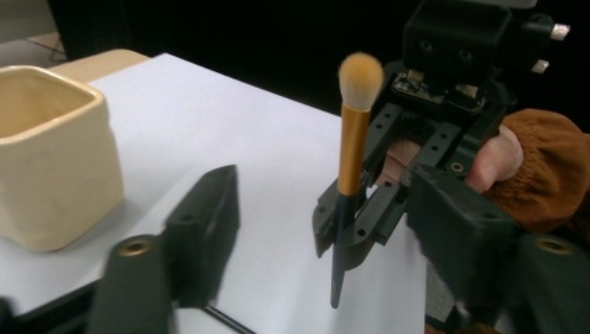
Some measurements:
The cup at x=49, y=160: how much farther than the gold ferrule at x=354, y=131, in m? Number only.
0.10
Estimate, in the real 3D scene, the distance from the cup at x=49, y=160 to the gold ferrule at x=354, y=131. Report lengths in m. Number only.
0.20
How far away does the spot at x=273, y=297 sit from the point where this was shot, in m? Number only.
0.25
